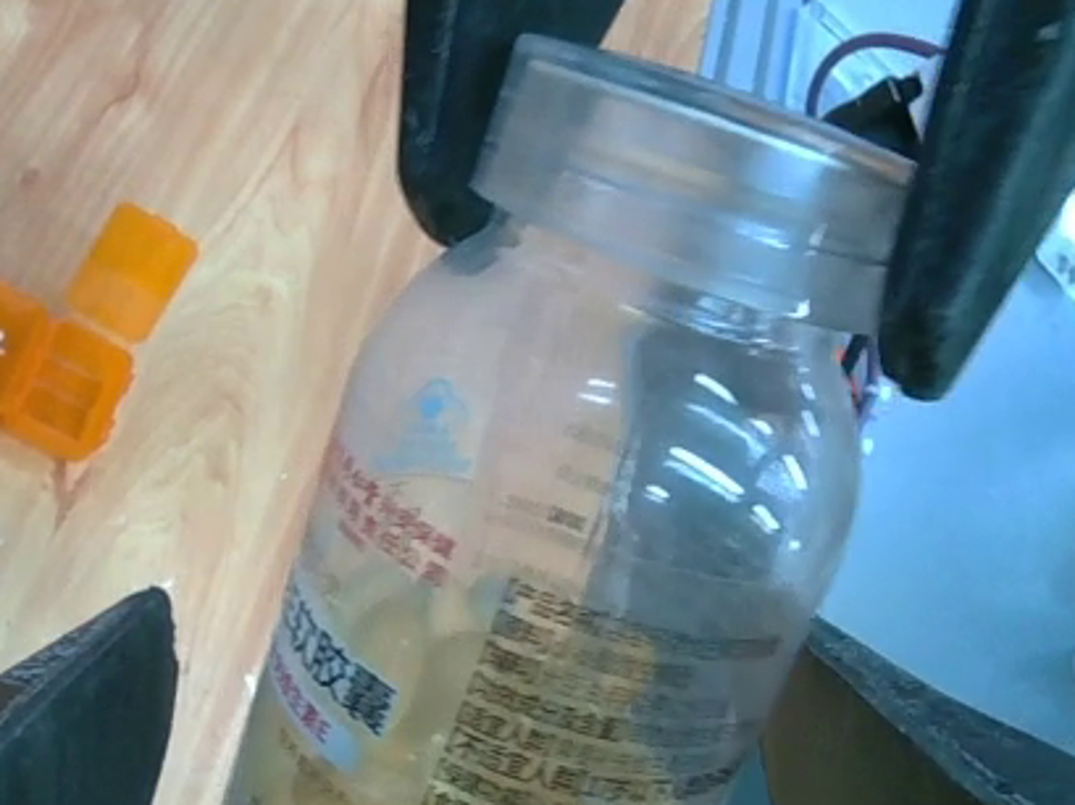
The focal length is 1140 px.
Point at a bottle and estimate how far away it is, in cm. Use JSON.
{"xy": [587, 490], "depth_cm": 8.8}
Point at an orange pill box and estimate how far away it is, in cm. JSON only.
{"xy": [30, 372], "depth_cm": 34.0}
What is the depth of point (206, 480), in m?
0.389
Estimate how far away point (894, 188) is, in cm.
8.6
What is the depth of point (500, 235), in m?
0.095
